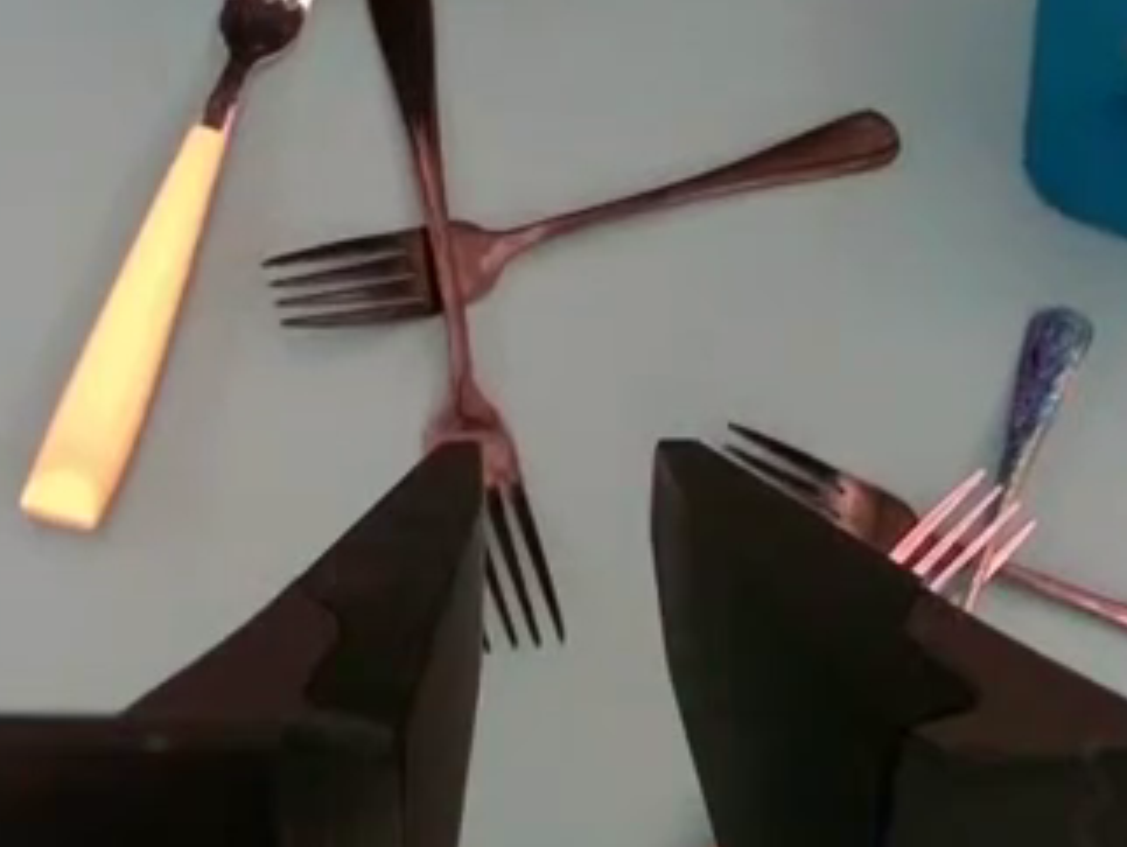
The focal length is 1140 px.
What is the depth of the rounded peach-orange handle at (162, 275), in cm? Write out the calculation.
Real size ~ 11.1 cm
Edges: (53, 523), (226, 133)
Size in the image = sqrt((226 - 53)**2 + (523 - 133)**2) = 427 px
Depth = focal length * real size / size in the image = 1140 * 11.1 / 427 = 29.6 cm
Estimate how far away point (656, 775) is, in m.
0.28
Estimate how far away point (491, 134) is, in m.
0.33
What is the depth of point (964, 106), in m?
0.38
